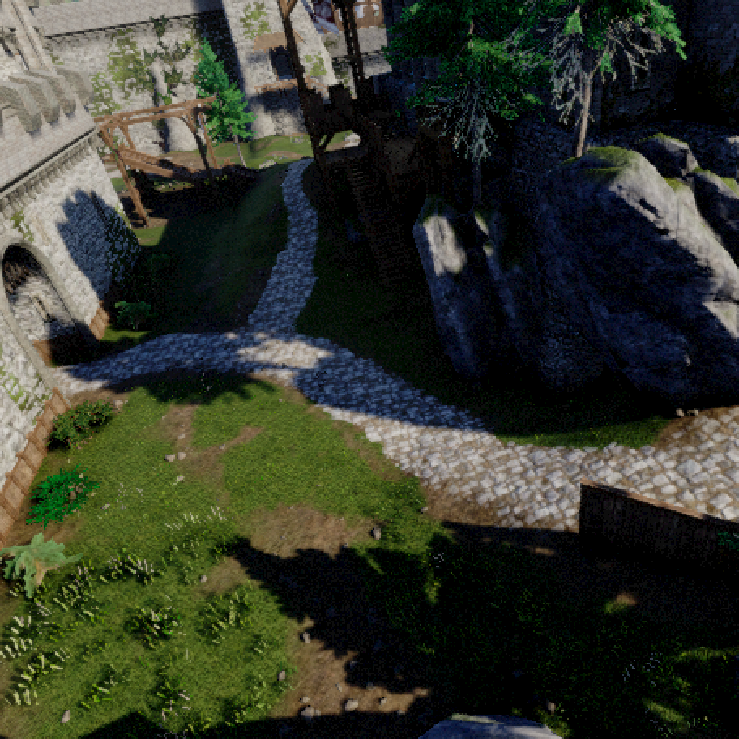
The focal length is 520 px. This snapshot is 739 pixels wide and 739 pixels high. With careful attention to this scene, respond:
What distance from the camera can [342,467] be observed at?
17497 mm

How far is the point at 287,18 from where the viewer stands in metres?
30.2

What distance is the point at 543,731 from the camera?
794 centimetres

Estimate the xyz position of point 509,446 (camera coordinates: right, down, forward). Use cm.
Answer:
(444, 239, 1600)

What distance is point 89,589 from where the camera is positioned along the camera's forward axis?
15.5m

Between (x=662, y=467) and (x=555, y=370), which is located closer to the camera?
(x=662, y=467)

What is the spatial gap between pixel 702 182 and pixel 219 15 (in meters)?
64.9

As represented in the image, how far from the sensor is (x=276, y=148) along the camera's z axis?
187 ft

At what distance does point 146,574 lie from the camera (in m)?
15.5

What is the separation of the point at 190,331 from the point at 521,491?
19.4m

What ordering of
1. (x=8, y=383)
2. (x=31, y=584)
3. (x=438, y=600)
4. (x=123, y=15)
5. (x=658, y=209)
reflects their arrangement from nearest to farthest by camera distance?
(x=658, y=209) → (x=438, y=600) → (x=31, y=584) → (x=8, y=383) → (x=123, y=15)

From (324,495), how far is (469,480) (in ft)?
15.0

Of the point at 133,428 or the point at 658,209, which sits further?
the point at 133,428

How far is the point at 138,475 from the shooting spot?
1920cm

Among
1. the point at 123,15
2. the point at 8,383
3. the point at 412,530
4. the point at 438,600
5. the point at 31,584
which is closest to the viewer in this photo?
the point at 438,600

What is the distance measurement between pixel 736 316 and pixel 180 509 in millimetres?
16802

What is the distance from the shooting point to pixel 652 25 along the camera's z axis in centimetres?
856

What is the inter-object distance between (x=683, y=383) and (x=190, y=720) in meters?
14.0

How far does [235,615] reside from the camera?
13.8 metres

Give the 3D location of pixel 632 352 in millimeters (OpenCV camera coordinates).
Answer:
(7019, -457, 13137)

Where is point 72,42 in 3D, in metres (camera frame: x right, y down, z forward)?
(-32.46, -36.13, 58.94)

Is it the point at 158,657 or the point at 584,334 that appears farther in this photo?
the point at 584,334

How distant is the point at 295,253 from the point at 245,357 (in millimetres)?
8966
